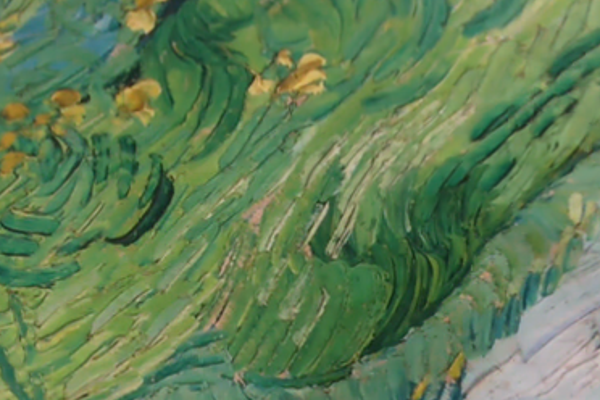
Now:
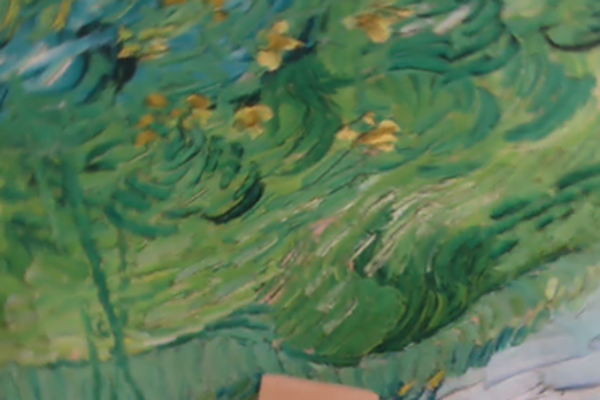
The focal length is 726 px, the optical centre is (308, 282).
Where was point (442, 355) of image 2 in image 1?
[456, 333]
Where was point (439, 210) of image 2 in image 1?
[402, 149]
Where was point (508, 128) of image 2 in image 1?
[466, 19]
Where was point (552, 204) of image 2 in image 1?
[547, 100]
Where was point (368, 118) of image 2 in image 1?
[283, 58]
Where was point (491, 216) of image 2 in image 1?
[471, 139]
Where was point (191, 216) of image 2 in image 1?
[91, 245]
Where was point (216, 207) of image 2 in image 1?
[120, 224]
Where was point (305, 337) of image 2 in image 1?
[274, 359]
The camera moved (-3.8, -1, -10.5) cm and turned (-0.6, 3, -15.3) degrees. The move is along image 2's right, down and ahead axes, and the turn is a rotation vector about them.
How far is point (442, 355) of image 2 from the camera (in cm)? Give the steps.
In image 1: (456, 333)
Lens distortion: small
Corrected for the turn = (456, 333) rotated by (0.6, -3, 15.3) degrees = (400, 357)
Parallax in x = 400 - 442 = -42 px
Pixels from centre = 400 - 308 = 92 px
Depth = (focal length × move right - pixels from centre × move ahead) / parallax = (726 × (-3.8) - 92 × (-10.5)) / (-42) = (-2758.8 - (-966)) / (-42) = -1792.8 / (-42) = 42.7 cm
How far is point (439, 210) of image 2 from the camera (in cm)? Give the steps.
In image 1: (402, 149)
Lens distortion: small
Corrected for the turn = (402, 149) rotated by (0.6, -3, 15.3) degrees = (397, 166)
Parallax in y = 166 - 210 = -44 px
Pixels from centre = 166 - 282 = -116 px
Depth = (focal length × move down - pixels from centre × move ahead) / parallax = (726 × (-1) - (-116) × (-10.5)) / (-44) = (-726 - 1218) / (-44) = -1944 / (-44) = 44.2 cm
